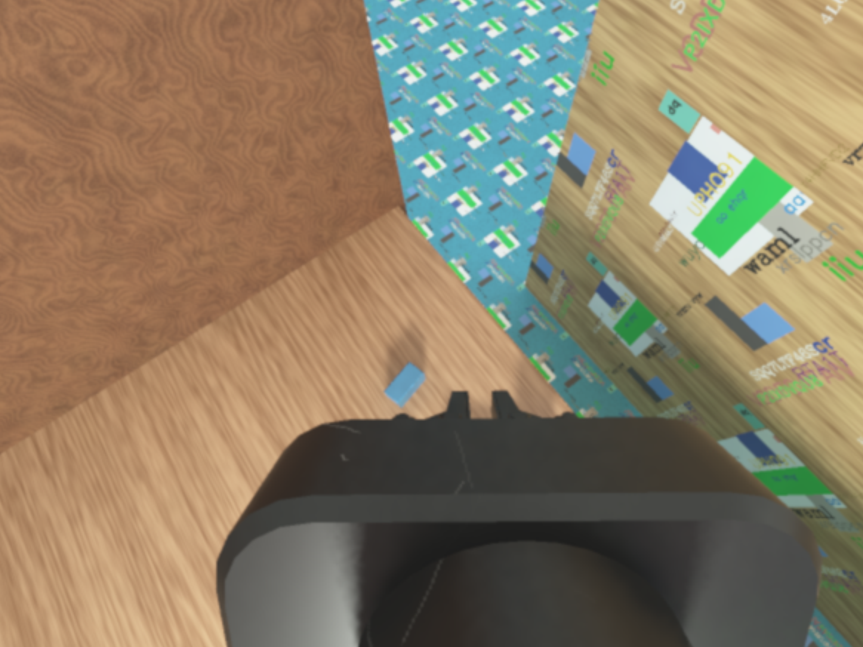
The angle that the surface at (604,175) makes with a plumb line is 0°.
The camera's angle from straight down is 22°.
